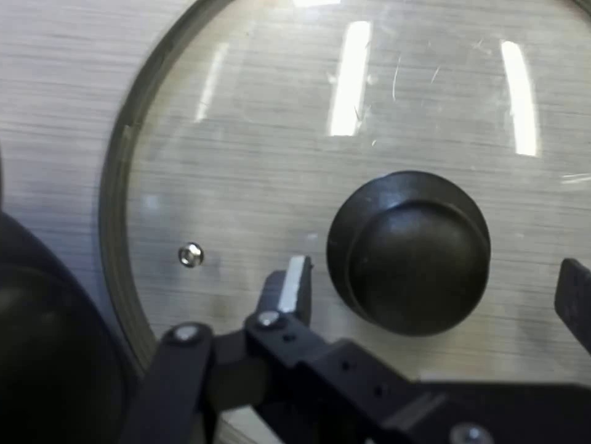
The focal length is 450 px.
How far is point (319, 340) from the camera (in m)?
0.106
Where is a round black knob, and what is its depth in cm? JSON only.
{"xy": [409, 236], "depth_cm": 13.6}
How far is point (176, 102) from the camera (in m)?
0.191
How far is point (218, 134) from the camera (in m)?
0.192
